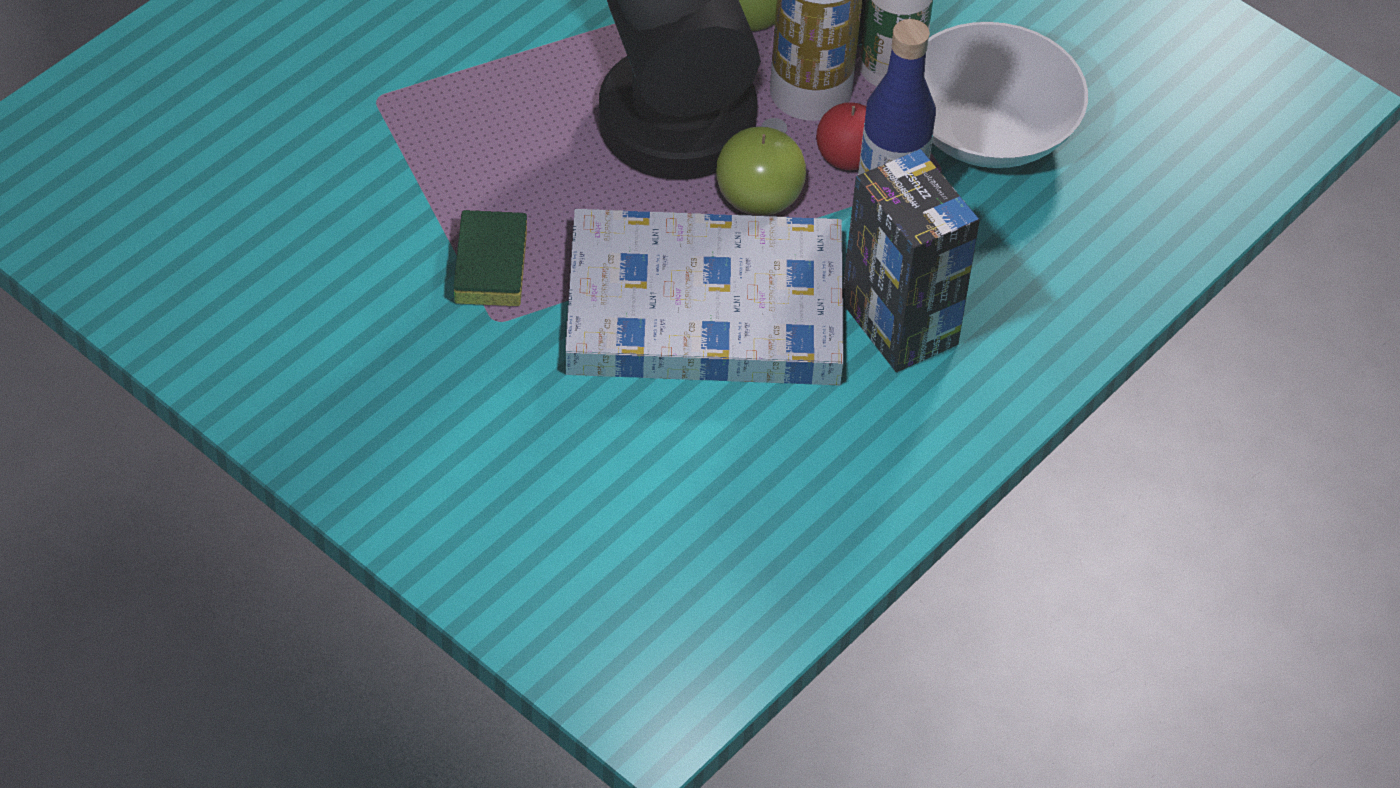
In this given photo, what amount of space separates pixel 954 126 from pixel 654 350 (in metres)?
0.400

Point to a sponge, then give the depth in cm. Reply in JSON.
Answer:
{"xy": [490, 258], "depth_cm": 252.4}

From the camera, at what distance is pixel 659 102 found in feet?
8.342

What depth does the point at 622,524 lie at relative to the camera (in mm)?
2389

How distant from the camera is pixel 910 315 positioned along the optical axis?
7.997 feet

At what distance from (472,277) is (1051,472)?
3.939ft

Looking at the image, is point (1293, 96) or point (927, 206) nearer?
point (927, 206)

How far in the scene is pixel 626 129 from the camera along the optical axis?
260.8 cm

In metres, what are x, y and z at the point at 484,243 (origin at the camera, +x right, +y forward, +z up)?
(-0.187, 2.534, 0.131)

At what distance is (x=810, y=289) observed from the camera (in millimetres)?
2507

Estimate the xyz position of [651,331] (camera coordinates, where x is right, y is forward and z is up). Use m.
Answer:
(-0.041, 2.472, 0.053)

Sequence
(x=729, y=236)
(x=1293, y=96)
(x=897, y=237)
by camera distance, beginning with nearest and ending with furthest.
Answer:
(x=897, y=237) → (x=729, y=236) → (x=1293, y=96)

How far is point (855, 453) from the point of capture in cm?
244.1

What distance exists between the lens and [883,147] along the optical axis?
98.20 inches

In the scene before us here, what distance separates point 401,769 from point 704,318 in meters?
0.956

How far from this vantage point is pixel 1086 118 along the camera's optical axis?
8.807 ft

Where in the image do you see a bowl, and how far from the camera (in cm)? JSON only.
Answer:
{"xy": [1002, 93], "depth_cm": 269.2}

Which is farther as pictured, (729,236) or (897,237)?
(729,236)

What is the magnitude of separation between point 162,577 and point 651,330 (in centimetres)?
111.2
